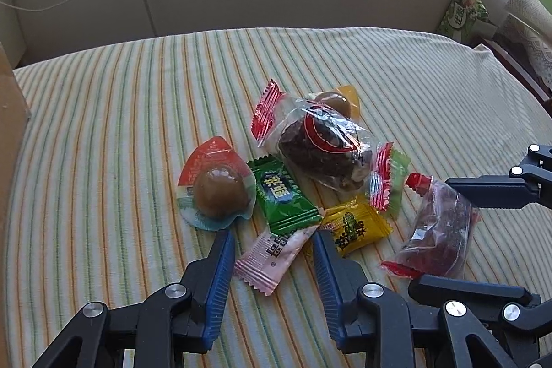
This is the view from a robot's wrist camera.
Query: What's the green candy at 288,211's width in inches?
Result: It measures about 0.8in.
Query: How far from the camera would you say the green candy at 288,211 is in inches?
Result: Looks like 5.1in.
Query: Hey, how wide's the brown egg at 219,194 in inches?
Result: I'd say 1.0in.
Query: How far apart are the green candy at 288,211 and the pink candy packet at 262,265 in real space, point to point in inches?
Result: Close to 1.1in.
